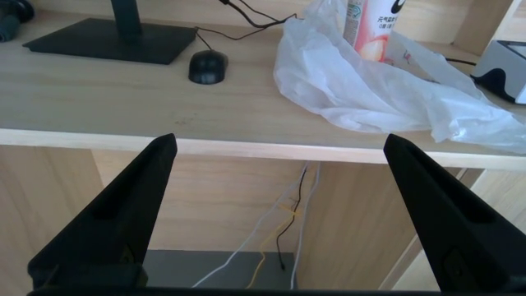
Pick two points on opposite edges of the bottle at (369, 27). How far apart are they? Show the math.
Real size ≈ 5.3 cm
Edges: (345, 24), (391, 30)
Apparent size = √((391 − 345)² + (30 − 24)²) = 46 px
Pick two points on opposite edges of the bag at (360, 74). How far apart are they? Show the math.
Real size ≈ 26.5 cm
Edges: (284, 30), (480, 144)
Apparent size = √((480 − 284)² + (144 − 30)²) = 227 px
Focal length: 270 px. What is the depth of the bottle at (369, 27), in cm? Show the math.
Depth = focal length × real size ÷ apparent size = 270 × 5.3 ÷ 46 = 31.1 cm
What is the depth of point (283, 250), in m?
1.135
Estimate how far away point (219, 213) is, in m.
1.013
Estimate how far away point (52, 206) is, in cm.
67.7
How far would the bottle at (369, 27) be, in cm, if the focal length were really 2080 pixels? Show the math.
Depth = focal length × real size ÷ apparent size = 2080 × 5.3 ÷ 46 = 239.7 cm
